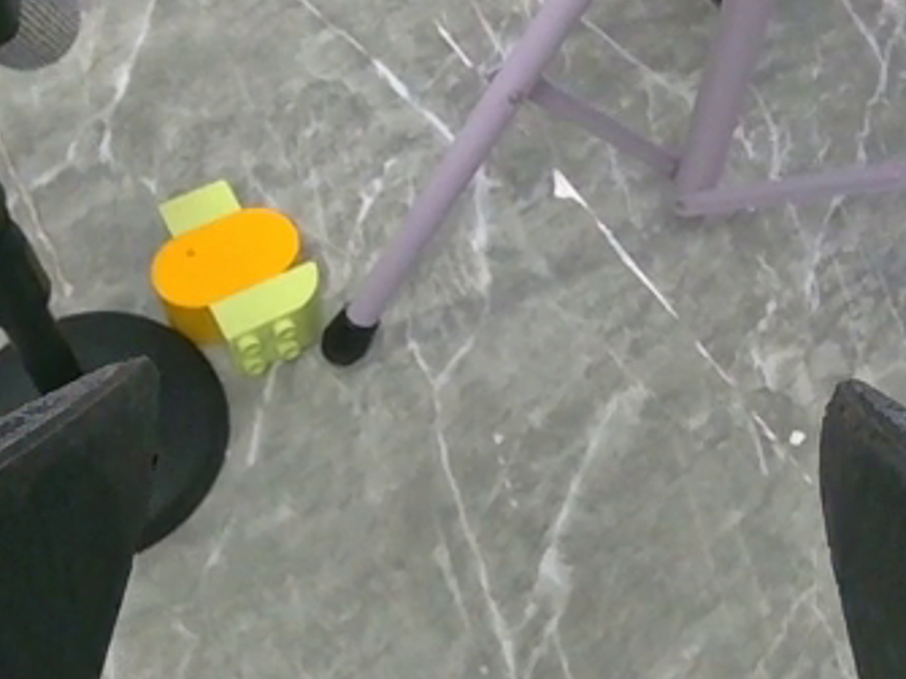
Determine the physical width of the orange-and-green block at [236, 290]. 0.061 m.
